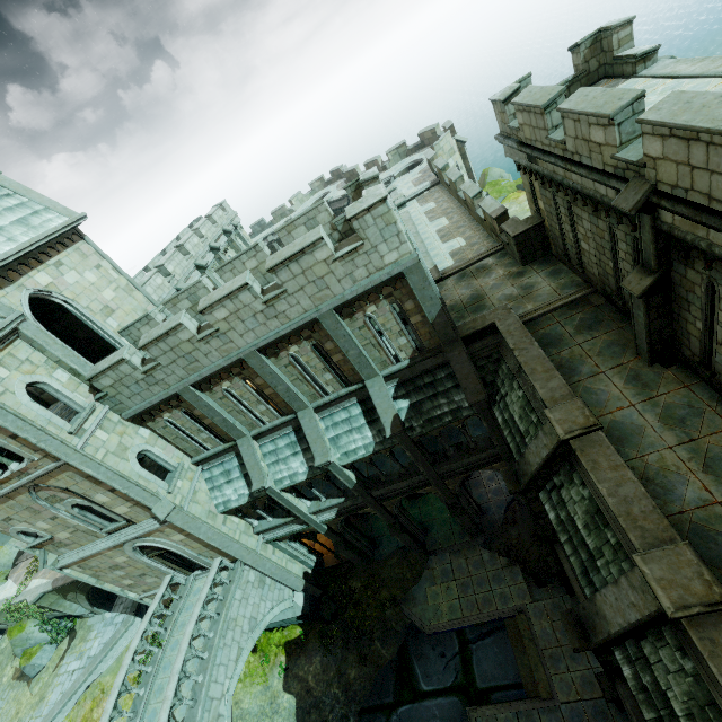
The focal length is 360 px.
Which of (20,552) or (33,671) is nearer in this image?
(33,671)

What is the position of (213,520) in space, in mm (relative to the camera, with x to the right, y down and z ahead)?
(-6691, 7255, 16406)

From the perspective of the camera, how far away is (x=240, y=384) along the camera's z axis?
14.0 meters

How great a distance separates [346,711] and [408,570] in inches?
254

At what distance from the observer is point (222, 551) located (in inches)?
651

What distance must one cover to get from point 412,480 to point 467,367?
6.27 m

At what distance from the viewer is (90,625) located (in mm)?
26672

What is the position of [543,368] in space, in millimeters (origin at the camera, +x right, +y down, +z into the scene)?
(5165, 208, 10234)

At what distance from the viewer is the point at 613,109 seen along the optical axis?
6.95m

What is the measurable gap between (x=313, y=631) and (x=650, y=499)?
1889 centimetres

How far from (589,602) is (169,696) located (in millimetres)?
13809

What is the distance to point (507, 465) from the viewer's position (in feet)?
50.2

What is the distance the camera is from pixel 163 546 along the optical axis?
1586 centimetres

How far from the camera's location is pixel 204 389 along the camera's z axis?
14.1 metres

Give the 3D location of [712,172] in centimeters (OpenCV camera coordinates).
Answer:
(524, -282, 539)

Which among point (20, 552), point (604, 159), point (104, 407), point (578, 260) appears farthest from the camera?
point (20, 552)

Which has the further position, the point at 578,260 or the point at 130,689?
the point at 130,689

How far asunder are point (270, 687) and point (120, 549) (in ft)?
34.8

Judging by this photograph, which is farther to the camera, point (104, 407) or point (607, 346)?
point (104, 407)

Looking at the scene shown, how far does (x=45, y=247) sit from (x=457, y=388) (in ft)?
57.1

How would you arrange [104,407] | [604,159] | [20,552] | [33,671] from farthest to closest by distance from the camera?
[20,552]
[33,671]
[104,407]
[604,159]

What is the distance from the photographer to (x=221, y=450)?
16172 millimetres

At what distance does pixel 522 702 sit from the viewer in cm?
1384
